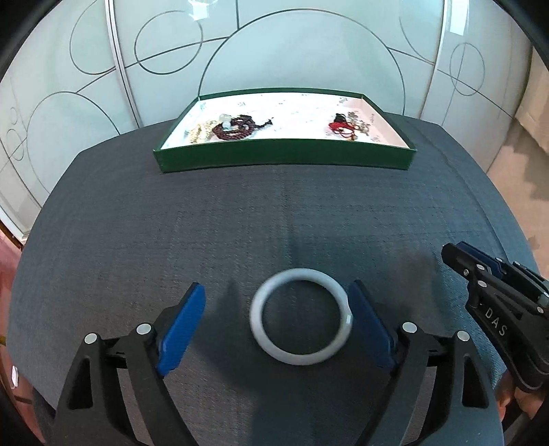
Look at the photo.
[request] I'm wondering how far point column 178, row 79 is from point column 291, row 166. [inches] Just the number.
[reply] 13.1
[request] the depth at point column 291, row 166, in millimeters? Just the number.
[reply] 235
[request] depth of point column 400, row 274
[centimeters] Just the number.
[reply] 15.2
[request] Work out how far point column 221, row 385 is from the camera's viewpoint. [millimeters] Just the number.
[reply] 105
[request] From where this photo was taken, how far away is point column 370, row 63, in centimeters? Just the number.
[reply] 31.5
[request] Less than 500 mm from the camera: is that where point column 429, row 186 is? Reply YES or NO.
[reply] YES
